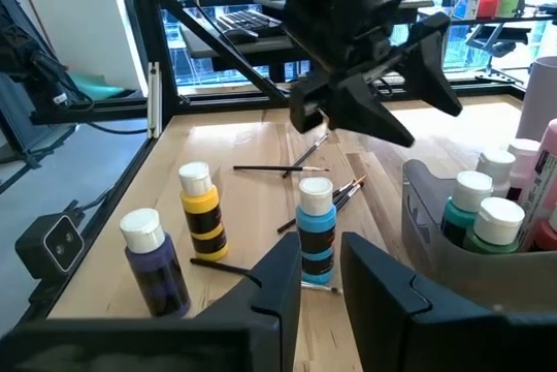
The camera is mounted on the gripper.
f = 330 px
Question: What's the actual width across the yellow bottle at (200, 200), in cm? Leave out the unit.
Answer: 3

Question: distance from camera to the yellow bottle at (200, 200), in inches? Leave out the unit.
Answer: 12

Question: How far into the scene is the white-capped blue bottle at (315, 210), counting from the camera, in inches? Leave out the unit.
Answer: 10

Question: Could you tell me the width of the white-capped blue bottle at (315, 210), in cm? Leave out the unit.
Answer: 3

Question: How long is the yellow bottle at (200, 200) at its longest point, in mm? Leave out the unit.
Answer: 101

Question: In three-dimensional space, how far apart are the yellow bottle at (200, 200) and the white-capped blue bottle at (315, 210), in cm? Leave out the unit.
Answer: 11

